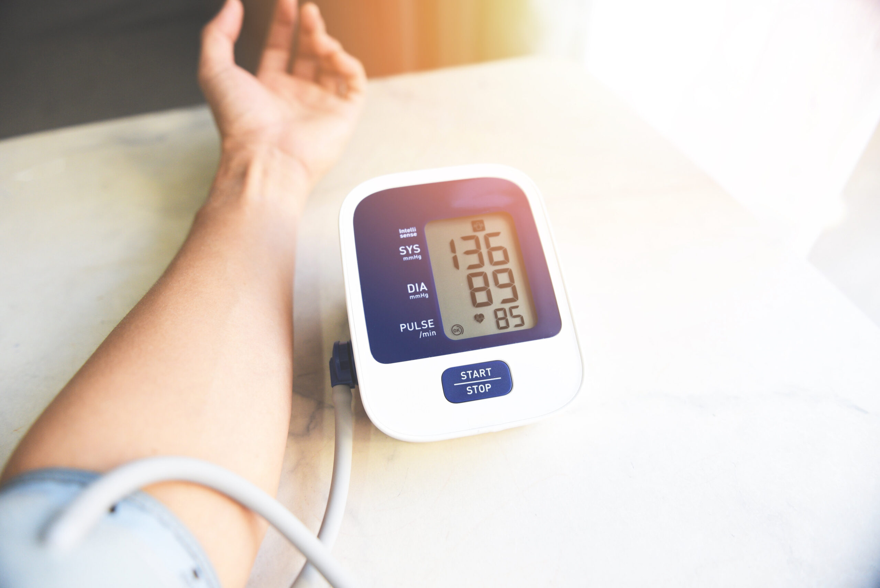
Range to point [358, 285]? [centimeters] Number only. 28.0
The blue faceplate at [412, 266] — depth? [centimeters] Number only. 28.8
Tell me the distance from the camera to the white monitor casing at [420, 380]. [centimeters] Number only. 27.0
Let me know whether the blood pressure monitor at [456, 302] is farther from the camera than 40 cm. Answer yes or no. no
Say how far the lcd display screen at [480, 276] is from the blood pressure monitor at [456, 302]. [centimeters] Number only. 1.9
